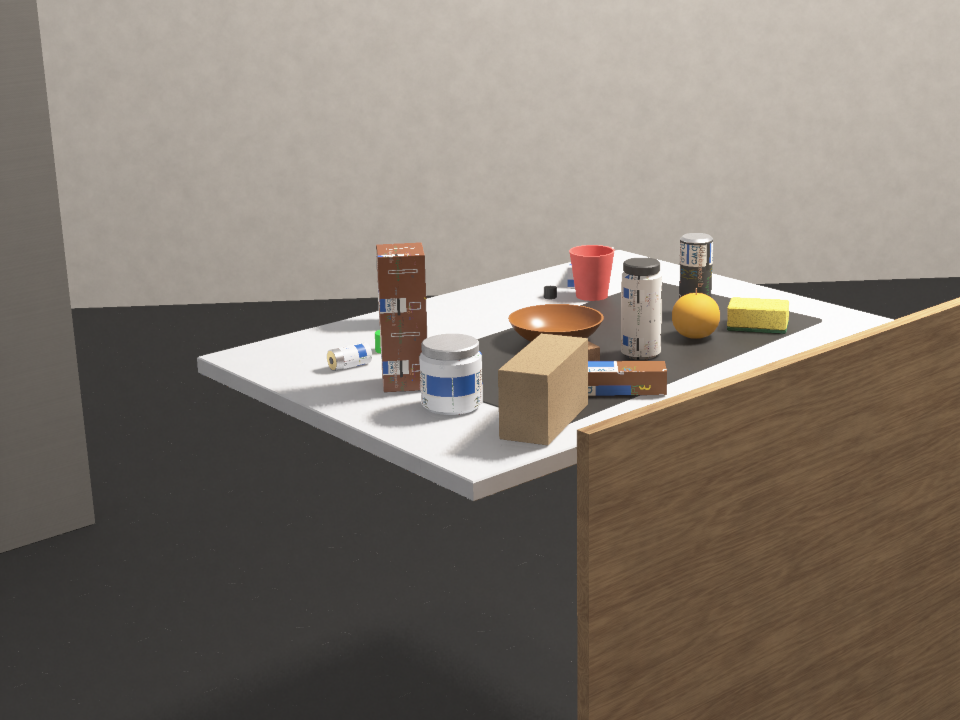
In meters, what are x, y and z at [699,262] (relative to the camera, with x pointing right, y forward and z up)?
(0.354, 2.499, 0.157)

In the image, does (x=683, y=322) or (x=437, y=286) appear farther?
(x=437, y=286)

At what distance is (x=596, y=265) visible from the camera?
2.618 m

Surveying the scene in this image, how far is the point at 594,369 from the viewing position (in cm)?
220.1

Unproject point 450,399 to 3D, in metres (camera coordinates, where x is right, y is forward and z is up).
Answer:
(-0.041, 2.130, -0.054)

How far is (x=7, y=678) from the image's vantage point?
3.356 metres

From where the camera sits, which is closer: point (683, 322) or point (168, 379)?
point (683, 322)

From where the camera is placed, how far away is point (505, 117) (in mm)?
5853

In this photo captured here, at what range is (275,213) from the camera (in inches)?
233.41

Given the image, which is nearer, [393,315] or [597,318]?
[393,315]

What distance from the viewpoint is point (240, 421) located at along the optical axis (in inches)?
189.05

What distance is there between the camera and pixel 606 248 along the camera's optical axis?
8.758ft

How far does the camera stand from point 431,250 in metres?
6.005

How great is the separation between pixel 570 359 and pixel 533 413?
0.339ft

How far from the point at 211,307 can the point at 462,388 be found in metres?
3.987

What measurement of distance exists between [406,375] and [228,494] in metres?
2.150

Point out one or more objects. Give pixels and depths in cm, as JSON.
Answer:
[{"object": "box", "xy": [401, 313], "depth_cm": 220.0}, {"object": "can", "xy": [695, 264], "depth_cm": 250.1}]

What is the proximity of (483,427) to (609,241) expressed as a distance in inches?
157.28
